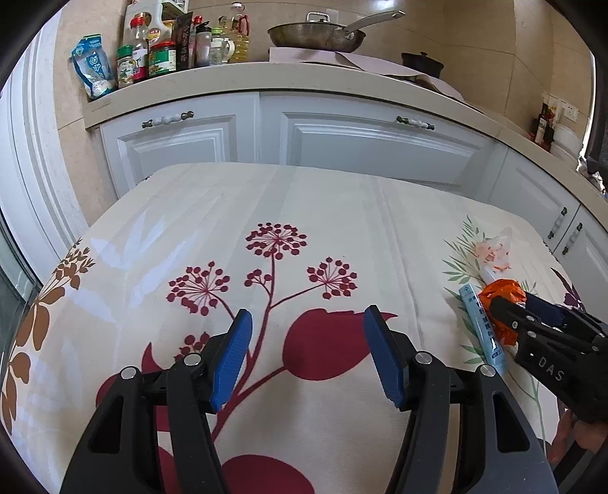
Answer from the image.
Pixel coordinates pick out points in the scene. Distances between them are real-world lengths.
The Euclidean distance from point (420,113) to point (217,351) measures 66.0 cm.
In this image, the depth of point (484,250) is roughly 20.7 cm.
The depth at point (217,351) is 8.2 cm.
